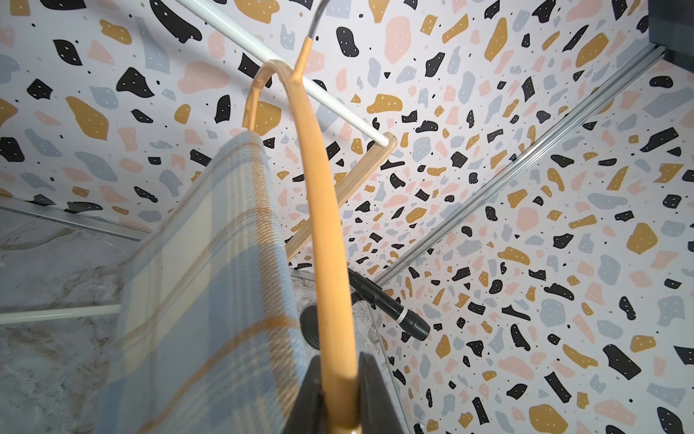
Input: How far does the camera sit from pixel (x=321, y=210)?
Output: Depth: 85 mm.
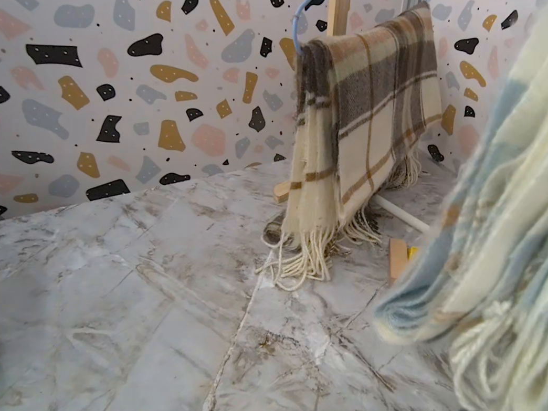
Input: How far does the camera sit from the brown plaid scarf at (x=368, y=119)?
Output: Depth: 395 mm.
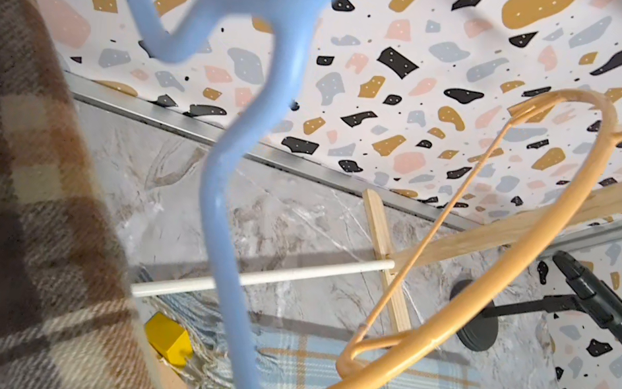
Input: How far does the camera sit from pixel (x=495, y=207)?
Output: Depth: 841 mm.
